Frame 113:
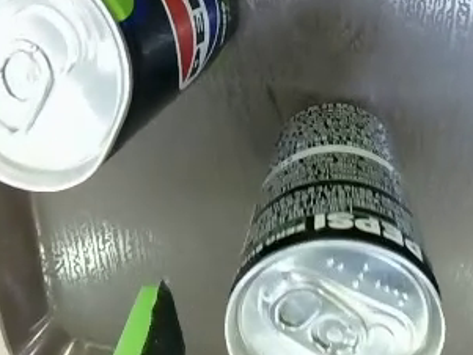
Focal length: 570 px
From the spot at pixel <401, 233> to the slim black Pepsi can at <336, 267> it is 0.8 in.
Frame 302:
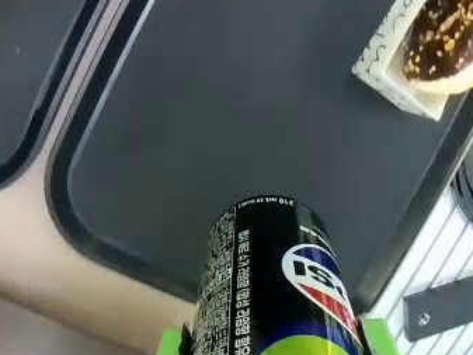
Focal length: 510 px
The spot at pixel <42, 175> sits 13.1 in from the camera.
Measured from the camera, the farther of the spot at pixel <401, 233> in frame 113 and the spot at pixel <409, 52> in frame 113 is the spot at pixel <409, 52> in frame 113.
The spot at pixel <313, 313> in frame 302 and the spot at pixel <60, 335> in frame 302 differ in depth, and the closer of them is the spot at pixel <313, 313> in frame 302.
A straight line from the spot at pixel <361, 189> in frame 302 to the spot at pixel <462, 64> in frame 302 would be 5.2 in long.
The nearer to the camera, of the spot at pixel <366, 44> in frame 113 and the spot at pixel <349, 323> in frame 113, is the spot at pixel <349, 323> in frame 113.
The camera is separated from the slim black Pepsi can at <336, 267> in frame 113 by 4.7 in.
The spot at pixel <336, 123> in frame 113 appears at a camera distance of 7.8 in.
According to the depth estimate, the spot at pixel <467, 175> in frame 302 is 20.7 in from the camera.
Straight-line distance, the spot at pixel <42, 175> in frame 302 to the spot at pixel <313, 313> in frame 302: 10.3 in.
